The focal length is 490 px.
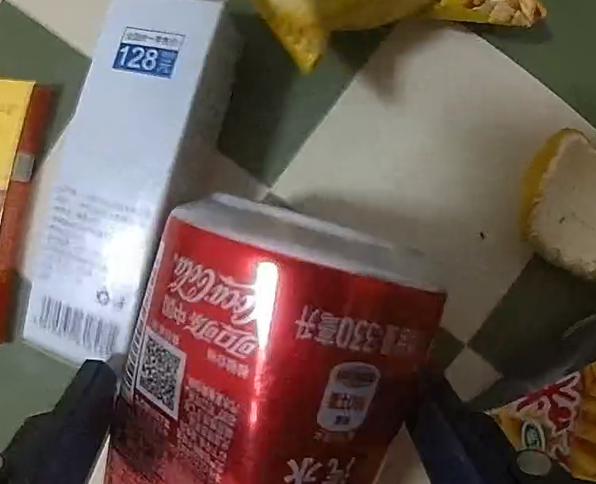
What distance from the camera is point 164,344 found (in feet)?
0.29

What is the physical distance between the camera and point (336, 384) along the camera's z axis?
8.4 centimetres

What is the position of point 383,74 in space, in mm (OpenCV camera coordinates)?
(26, -50, 136)

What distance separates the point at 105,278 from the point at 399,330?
81 millimetres

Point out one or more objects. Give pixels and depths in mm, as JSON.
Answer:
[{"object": "table", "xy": [380, 112], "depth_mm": 136}, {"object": "can", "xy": [269, 413], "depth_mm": 81}]

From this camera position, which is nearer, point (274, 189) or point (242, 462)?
point (242, 462)

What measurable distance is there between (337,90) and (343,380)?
88 millimetres

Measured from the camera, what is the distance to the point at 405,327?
0.293 ft

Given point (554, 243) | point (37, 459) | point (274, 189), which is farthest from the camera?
point (274, 189)

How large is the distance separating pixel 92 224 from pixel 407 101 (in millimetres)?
97

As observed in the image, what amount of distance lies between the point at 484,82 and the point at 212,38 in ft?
0.26

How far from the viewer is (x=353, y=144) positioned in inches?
5.41

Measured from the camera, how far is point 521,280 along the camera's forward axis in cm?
13.0

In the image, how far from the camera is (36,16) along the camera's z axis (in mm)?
155

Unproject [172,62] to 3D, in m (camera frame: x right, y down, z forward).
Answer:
(-0.033, -0.049, 0.122)

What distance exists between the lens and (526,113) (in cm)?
13.0

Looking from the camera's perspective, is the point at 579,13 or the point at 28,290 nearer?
the point at 579,13

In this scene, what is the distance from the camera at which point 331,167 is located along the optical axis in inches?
5.45
